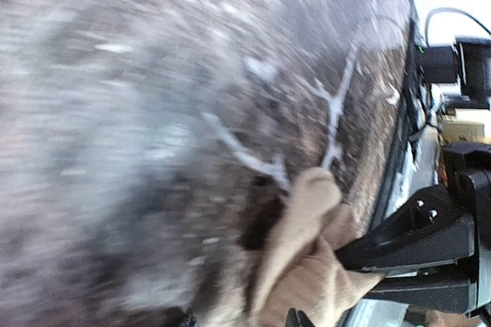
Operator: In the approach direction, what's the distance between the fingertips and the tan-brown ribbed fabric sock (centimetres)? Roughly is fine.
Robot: 3
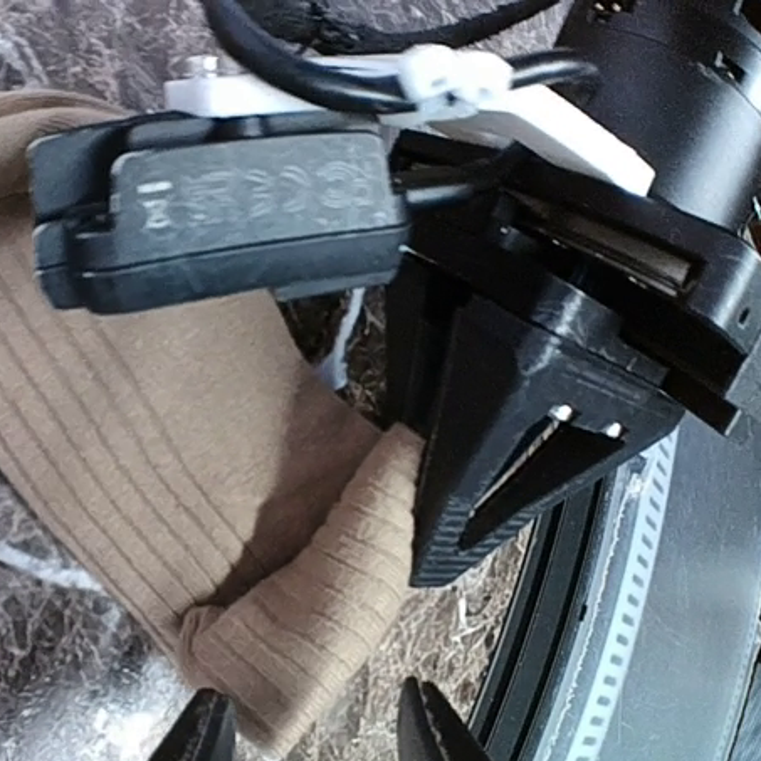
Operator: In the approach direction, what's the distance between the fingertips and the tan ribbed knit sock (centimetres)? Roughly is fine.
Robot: 5
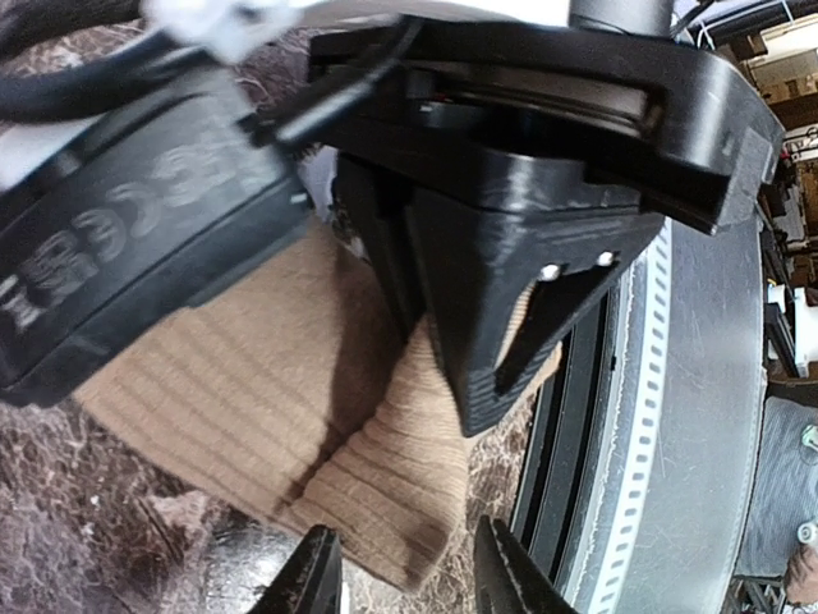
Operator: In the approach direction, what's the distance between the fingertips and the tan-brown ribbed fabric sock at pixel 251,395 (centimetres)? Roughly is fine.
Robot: 3
